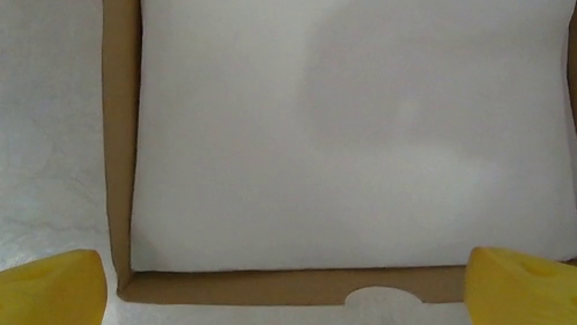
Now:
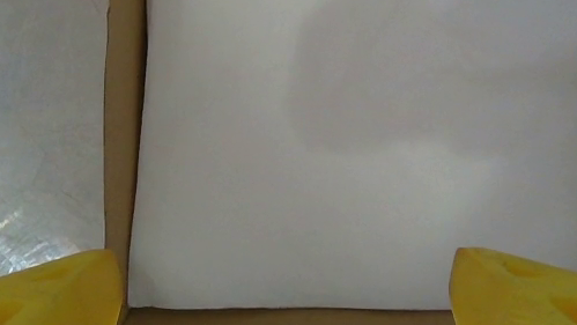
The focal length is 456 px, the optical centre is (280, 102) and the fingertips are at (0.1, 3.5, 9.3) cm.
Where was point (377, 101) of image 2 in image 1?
[356, 74]
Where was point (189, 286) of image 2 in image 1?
[187, 252]
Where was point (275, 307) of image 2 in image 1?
[270, 269]
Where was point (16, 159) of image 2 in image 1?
[28, 149]
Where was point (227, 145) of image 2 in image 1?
[217, 122]
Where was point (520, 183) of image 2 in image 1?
[500, 143]
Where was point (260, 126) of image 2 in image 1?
[247, 104]
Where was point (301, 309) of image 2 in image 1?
[294, 270]
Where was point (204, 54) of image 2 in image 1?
[192, 41]
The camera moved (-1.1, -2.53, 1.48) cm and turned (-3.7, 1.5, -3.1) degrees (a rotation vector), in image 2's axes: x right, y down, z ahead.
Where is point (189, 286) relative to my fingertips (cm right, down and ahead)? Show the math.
Same point in image 1: (187, 252)
Lens distortion: small
With the camera's turn undone = (187, 252) rotated by (3.7, -1.5, 3.1) degrees = (169, 215)
Disparity in y = 215 - 286 = -71 px
Pixels from centre = 215 - 102 = 113 px
Depth = (focal length · move down - pixels from centre · move ahead) / disparity = (456 · (-2.53) - 113 · 1.48) / (-71) = (-1153.68 - 167.24) / (-71) = -1320.92 / (-71) = 18.6 cm
Right of the camera = (x - centre x) · depth / focal length = (189 - 280) · 18.6 / 456 = -3.7 cm
Down from the camera = (y - centre y) · depth / focal length = (286 - 102) · 18.6 / 456 = 7.5 cm
Offset = (right, down, depth) - fingertips = (-3.7, 7.5, 18.6) - (0.1, 3.5, 9.3) = (-3.8, 4.0, 9.3) cm
Would closing now pinch that exact spot? no
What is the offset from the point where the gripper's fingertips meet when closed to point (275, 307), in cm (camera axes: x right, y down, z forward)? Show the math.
Same point in image 1: (270, 269)
Lens distortion: small
With the camera's turn undone = (270, 269) rotated by (3.7, -1.5, 3.1) degrees = (250, 235)
Disparity in y = 235 - 307 = -72 px
Pixels from centre = 235 - 102 = 133 px
Depth = (focal length · move down - pixels from centre · move ahead) / disparity = (456 · (-2.53) - 133 · 1.48) / (-72) = (-1153.68 - 196.84) / (-72) = -1350.52 / (-72) = 18.8 cm
Right of the camera = (x - centre x) · depth / focal length = (275 - 280) · 18.8 / 456 = -0.2 cm
Down from the camera = (y - centre y) · depth / focal length = (307 - 102) · 18.8 / 456 = 8.5 cm
Offset = (right, down, depth) - fingertips = (-0.2, 8.5, 18.8) - (0.1, 3.5, 9.3) = (-0.3, 5.0, 9.5) cm
Would closing now pinch that exact spot? no
